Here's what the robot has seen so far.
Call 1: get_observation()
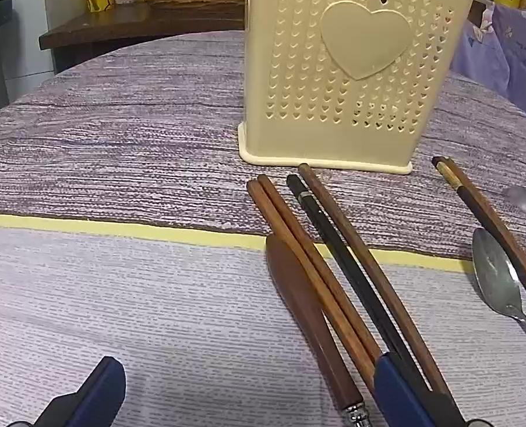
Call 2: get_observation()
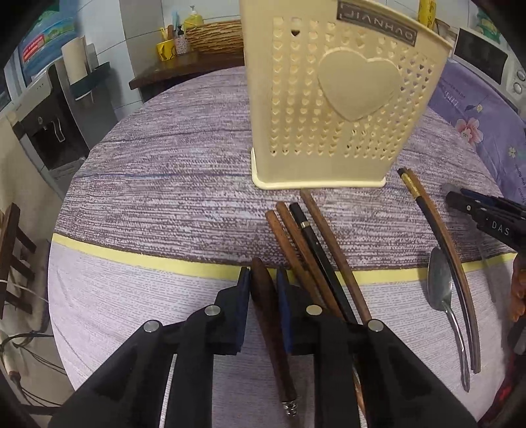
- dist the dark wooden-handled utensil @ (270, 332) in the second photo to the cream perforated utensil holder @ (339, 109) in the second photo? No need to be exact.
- The distance is about 14 cm.
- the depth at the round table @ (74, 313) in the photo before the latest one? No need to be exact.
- The camera is 15 cm from the round table @ (74, 313) in the photo before the latest one.
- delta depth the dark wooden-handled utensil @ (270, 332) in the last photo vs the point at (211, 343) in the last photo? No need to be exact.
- Roughly 5 cm.
